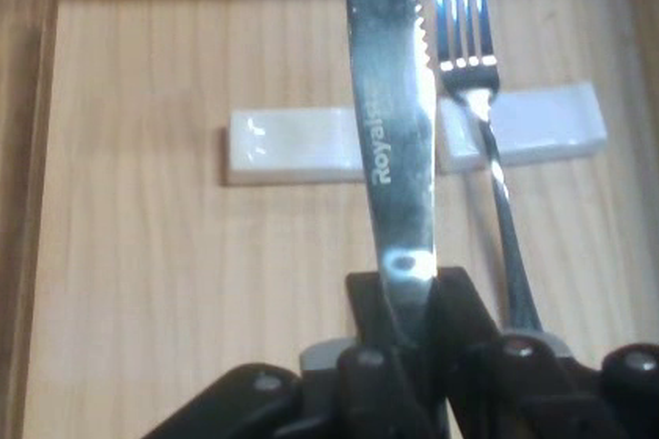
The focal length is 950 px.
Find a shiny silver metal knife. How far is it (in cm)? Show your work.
Pixel: (391, 76)
Opposite edges: (352, 70), (427, 64)
Span in pixels = √((427 - 352)² + (70 - 64)²) = 75 px
True span ≈ 1.4 cm
Distance from the camera = focal length × true span / span in pixels = 950 × 1.4 / 75 = 17.7 cm
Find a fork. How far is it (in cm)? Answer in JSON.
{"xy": [468, 66], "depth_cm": 44.3}
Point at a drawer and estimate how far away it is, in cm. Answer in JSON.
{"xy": [203, 3], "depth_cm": 49.2}
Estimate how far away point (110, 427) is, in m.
0.411
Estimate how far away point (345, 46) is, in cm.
48.0
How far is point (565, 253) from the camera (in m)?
0.434
